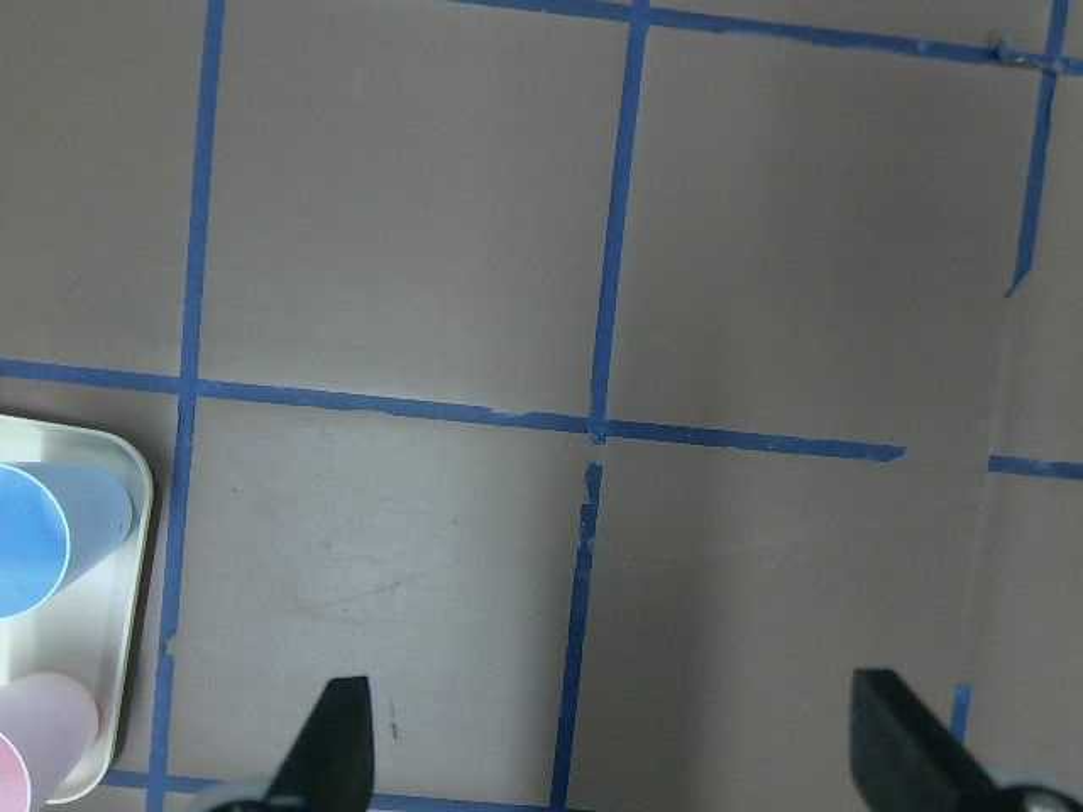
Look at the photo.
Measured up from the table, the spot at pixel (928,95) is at 0 cm.
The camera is 46 cm above the table.
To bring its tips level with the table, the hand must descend 31 cm.
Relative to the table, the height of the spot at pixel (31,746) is 7 cm.
